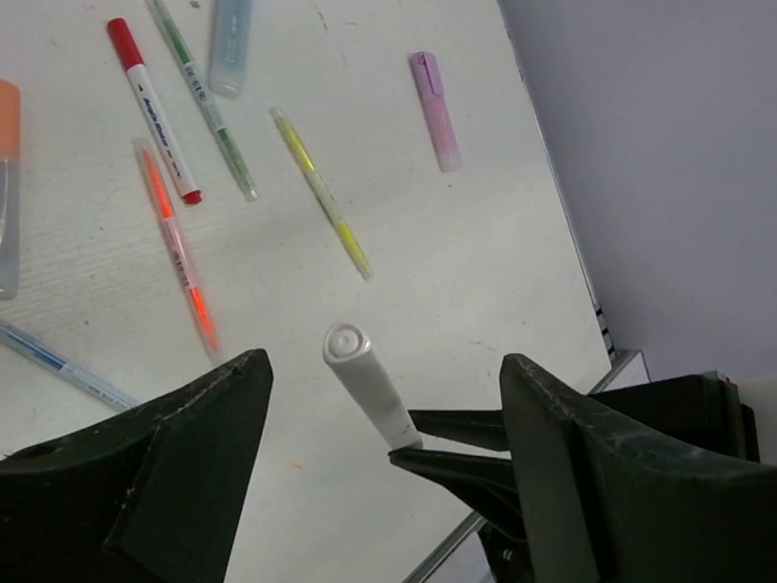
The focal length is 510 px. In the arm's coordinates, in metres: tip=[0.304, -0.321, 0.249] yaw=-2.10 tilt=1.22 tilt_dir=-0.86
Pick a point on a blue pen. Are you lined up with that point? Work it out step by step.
Blue pen: pixel (86, 382)
Where the gripper would land if it went straight down: (155, 387)
Gap right in the image ≈ -0.039 m
Gap up in the image ≈ 0.001 m
Image right, in the arm's axes = (cos(yaw), sin(yaw)) = (cos(-2.10), sin(-2.10)) = (-0.505, -0.863)
Image up, in the arm's axes = (-sin(yaw), cos(yaw)) = (0.863, -0.505)
Move = gap right · image right + gap up · image up = -0.039 · (-0.505, -0.863) + 0.001 · (0.863, -0.505) = (0.021, 0.033) m
Target = tip + move = (0.304, -0.321) + (0.021, 0.033) = (0.325, -0.288) m
Distance to move = √(0.021² + 0.033²) = 0.039 m
Lined up (within 0.02 m)? 0.039 ≥ 0.02, so no
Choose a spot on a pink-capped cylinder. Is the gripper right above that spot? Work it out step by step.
Pink-capped cylinder: pixel (424, 63)
Where the gripper would land if it went straight down: (155, 387)
Gap right in the image ≈ 0.205 m
Gap up in the image ≈ 0.317 m
Image right, in the arm's axes = (cos(yaw), sin(yaw)) = (cos(-2.10), sin(-2.10)) = (-0.505, -0.863)
Image up, in the arm's axes = (-sin(yaw), cos(yaw)) = (0.863, -0.505)
Move = gap right · image right + gap up · image up = 0.205 · (-0.505, -0.863) + 0.317 · (0.863, -0.505) = (0.170, -0.337) m
Target = tip + move = (0.304, -0.321) + (0.170, -0.337) = (0.474, -0.658) m
Distance to move = √(0.170² + (-0.337)²) = 0.377 m
Lined up (within 0.02 m)? 0.377 ≥ 0.02, so no
